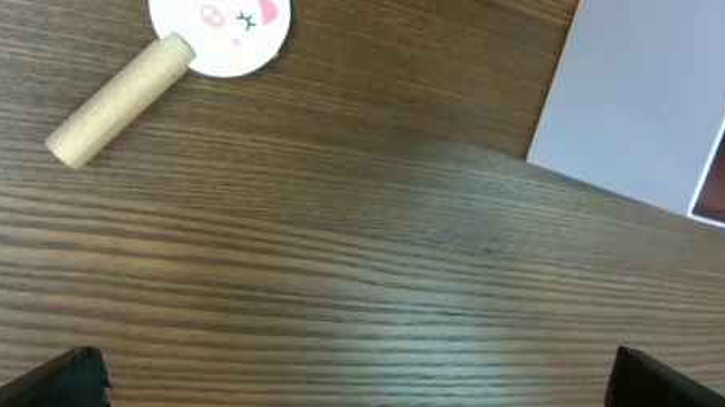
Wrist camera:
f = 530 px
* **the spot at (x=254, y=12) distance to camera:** 0.19m
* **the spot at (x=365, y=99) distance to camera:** 0.23m
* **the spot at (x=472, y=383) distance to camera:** 0.30m
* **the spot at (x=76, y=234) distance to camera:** 0.20m
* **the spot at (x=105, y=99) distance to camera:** 0.18m
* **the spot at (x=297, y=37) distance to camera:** 0.21m
